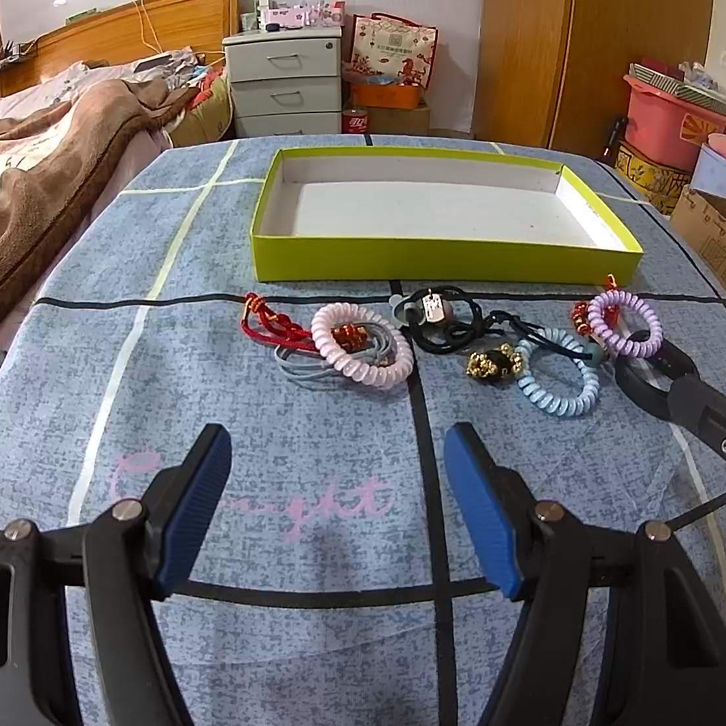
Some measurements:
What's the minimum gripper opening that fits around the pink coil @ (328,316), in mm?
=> 55 mm
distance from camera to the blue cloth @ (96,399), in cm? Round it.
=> 18 cm
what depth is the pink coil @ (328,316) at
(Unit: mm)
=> 203 mm
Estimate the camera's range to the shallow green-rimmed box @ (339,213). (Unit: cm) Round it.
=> 31 cm
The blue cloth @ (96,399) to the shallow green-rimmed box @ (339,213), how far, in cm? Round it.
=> 22 cm
